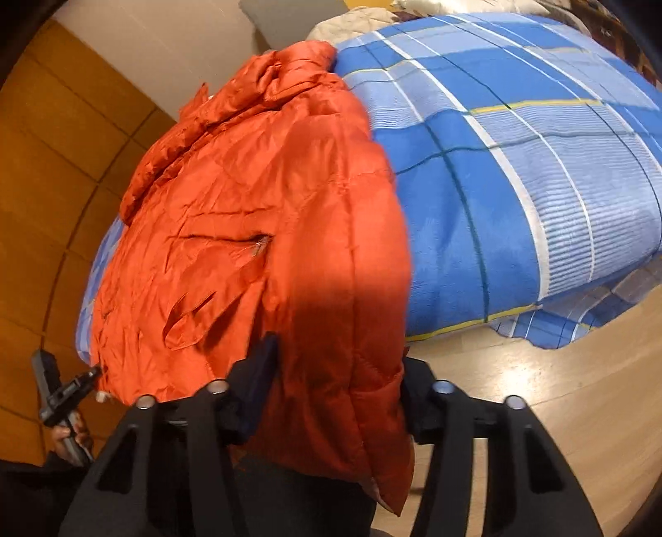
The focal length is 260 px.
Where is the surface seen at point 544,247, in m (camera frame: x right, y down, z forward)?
(0.105, -0.015, 0.093)

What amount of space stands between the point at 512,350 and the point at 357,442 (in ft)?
1.937

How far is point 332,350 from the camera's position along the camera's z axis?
86 mm

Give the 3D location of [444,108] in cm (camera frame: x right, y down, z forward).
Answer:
(9.5, -14.2, 16.3)

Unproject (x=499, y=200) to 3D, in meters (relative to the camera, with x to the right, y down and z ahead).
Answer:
(0.095, -0.044, 0.116)

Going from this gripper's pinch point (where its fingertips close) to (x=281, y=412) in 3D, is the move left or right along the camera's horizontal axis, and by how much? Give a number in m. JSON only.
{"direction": "left", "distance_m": 0.022}

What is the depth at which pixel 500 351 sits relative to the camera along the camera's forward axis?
1.619ft

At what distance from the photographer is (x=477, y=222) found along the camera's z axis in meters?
0.117

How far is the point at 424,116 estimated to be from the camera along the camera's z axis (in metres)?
0.169

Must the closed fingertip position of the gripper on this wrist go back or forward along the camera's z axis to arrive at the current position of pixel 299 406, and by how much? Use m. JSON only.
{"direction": "back", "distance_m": 0.036}

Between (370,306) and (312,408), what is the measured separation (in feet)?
0.151

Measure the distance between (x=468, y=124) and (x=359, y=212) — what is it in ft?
0.453

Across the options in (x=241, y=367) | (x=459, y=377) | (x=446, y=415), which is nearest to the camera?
(x=446, y=415)

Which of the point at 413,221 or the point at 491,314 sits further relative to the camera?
the point at 413,221

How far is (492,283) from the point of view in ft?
0.348

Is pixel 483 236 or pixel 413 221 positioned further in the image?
pixel 413 221

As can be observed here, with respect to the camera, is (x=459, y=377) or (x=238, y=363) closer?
(x=238, y=363)

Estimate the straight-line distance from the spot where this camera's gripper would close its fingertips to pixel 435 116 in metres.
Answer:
0.189

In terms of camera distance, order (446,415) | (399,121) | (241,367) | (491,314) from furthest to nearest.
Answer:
(399,121) → (491,314) → (241,367) → (446,415)

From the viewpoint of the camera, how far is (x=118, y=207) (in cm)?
94.3

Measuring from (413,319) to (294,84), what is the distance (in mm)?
253

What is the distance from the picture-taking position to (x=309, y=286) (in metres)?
0.095

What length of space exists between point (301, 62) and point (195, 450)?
1.147 feet

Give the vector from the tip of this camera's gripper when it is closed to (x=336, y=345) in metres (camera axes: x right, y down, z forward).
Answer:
(0.001, -0.013, -0.044)

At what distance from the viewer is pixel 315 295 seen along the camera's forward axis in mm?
92

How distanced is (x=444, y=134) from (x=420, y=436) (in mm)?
185

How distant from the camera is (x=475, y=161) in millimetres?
132
